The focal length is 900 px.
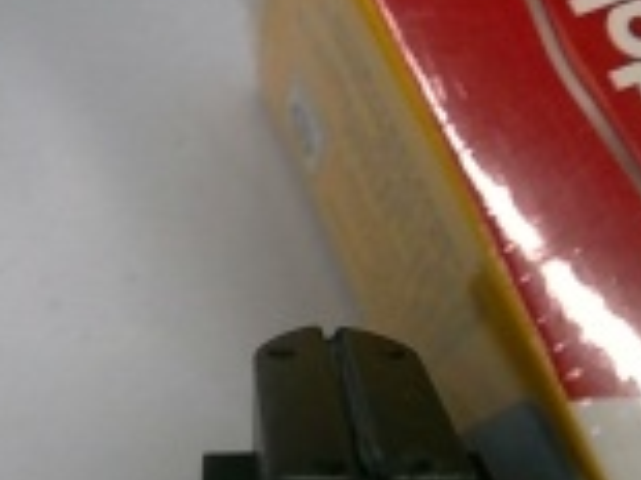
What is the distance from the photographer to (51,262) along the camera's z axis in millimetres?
132

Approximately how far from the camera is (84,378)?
0.418 feet

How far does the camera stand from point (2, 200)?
0.441ft

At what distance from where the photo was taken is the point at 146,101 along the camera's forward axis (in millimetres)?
143

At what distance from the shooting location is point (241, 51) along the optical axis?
0.148 metres

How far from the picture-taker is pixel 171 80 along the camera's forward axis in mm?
145

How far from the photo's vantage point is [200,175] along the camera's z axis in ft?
0.460

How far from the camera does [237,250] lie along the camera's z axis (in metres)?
0.137

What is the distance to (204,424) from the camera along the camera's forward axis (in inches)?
5.04
